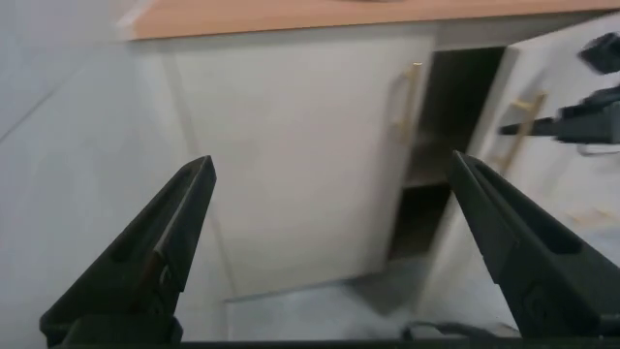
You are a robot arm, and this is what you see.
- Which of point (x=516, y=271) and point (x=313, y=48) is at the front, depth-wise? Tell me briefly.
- point (x=516, y=271)
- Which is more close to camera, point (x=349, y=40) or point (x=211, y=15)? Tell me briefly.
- It looks like point (x=211, y=15) is nearer.
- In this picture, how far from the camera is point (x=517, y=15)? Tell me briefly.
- Roughly 44.2 centimeters from the viewpoint.
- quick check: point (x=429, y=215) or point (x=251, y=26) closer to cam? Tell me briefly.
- Looks like point (x=251, y=26).
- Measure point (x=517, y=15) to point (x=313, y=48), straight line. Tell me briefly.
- They're about 29.9 centimeters apart.
